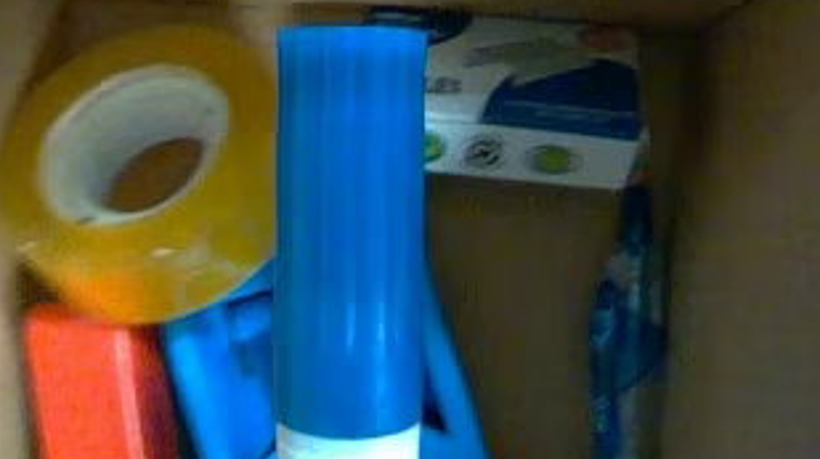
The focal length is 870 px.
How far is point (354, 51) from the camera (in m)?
0.082
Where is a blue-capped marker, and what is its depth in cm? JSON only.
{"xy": [351, 70], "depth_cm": 8.2}
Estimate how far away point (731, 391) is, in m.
0.137
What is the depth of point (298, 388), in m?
0.086
